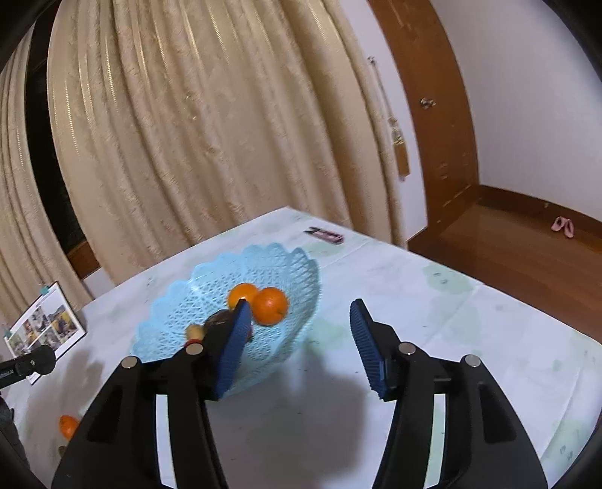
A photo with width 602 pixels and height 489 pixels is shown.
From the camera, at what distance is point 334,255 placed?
12.76 inches

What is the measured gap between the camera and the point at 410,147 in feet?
3.64

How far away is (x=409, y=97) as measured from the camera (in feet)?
3.35

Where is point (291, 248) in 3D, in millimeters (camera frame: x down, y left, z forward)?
(3, 13, 383)

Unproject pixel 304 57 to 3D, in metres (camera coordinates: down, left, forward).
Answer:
(-0.721, -0.021, 0.665)

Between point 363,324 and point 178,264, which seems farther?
point 178,264

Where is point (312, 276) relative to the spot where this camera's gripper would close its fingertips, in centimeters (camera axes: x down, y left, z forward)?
(-0.8, -1.2, 9.6)

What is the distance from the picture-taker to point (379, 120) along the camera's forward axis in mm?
766

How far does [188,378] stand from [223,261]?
252mm

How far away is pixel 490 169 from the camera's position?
1457 millimetres

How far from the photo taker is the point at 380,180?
86.6 cm

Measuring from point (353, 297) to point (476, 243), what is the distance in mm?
1561

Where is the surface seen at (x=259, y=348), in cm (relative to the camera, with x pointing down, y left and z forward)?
(10.0, 3.8, 20.9)

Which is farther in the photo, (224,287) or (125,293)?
(125,293)

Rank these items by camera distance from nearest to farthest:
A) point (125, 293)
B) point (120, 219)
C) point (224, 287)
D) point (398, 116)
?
1. point (224, 287)
2. point (125, 293)
3. point (120, 219)
4. point (398, 116)

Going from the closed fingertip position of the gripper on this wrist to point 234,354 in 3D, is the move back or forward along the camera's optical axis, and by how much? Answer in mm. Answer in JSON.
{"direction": "back", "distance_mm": 44}

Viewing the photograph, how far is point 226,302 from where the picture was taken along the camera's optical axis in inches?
11.22

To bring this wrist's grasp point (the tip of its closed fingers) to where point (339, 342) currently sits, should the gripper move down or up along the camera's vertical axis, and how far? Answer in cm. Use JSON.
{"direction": "down", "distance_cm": 4.8}

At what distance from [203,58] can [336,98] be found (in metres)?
0.51

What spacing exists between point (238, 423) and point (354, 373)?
10.3cm

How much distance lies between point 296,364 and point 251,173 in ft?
2.33

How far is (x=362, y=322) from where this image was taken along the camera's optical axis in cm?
9.8

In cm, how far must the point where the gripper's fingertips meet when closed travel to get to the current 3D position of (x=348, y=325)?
9.7

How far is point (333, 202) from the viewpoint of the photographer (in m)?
0.86

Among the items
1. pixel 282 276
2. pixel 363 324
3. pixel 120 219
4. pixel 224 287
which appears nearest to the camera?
pixel 363 324

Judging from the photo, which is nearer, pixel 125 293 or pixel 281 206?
pixel 125 293

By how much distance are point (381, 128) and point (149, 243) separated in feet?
2.99
